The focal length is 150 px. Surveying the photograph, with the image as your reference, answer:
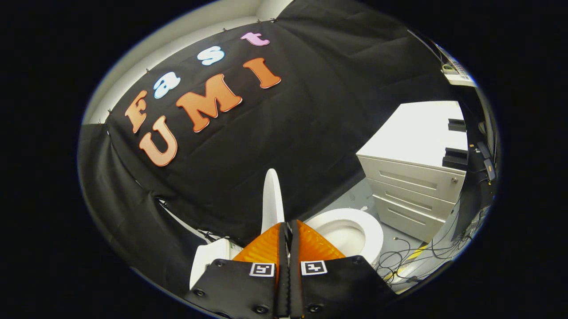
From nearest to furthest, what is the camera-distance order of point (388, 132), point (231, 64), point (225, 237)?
point (388, 132) < point (231, 64) < point (225, 237)

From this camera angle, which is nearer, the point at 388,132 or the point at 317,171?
the point at 388,132

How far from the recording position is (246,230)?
123.6cm

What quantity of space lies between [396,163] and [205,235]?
1.568 metres

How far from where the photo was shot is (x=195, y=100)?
75.7 centimetres

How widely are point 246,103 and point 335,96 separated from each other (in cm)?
71.4

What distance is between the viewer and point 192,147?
0.847 m

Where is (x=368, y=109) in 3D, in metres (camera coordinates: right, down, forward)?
(0.686, -0.548, 1.013)

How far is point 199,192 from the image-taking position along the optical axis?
3.154 ft

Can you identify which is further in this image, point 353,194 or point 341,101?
point 353,194

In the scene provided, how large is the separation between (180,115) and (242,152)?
56.0 cm

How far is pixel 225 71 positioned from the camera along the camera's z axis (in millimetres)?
765

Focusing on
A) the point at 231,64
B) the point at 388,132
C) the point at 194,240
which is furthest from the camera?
the point at 194,240

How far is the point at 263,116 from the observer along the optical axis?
36.98 inches

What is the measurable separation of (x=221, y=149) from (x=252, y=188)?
39.8 centimetres

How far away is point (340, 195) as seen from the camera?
53.74 inches

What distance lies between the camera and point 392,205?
0.529 metres

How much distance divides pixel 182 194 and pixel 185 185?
120 millimetres

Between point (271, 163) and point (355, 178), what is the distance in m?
0.858

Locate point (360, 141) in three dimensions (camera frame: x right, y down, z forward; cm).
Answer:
(67.7, -25.2, 123.1)

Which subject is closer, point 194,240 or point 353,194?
point 194,240

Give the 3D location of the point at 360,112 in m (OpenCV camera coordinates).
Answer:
(0.656, -0.549, 1.125)

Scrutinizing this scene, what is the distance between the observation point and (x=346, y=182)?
4.339 ft
